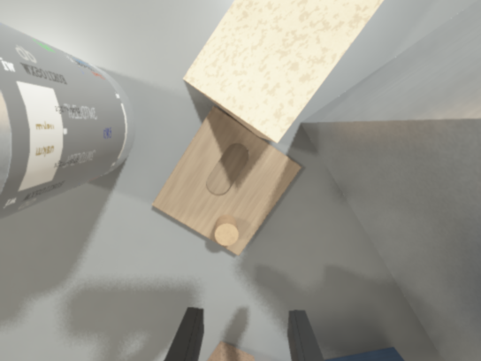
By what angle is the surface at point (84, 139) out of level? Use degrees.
90°
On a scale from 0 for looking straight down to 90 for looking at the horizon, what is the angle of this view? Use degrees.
11°
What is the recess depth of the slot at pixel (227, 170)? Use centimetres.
0.5 centimetres
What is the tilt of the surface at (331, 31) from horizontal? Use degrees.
49°
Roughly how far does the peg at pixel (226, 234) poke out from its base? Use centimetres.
1.5 centimetres
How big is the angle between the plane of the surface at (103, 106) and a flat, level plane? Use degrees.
90°
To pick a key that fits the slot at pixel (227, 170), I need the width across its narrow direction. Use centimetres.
1.3 centimetres
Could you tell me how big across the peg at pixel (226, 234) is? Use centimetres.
1.2 centimetres
